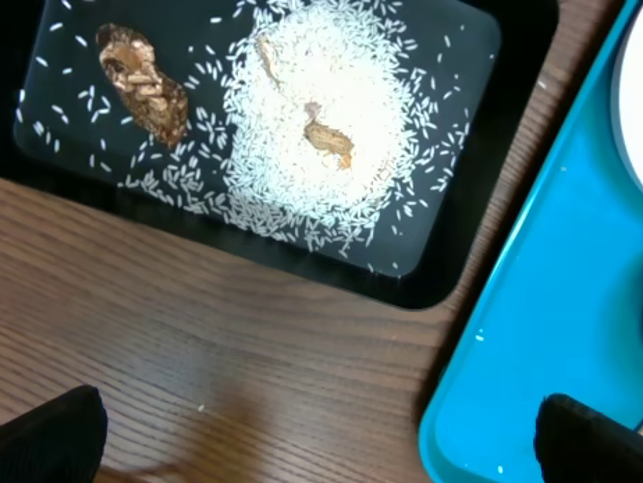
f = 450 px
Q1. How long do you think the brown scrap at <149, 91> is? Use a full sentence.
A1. In the real world, the longest dimension of the brown scrap at <149, 91> is about 6.9cm.

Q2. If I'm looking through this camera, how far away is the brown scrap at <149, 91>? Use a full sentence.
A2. The picture puts the brown scrap at <149, 91> at a depth of 22.9cm.

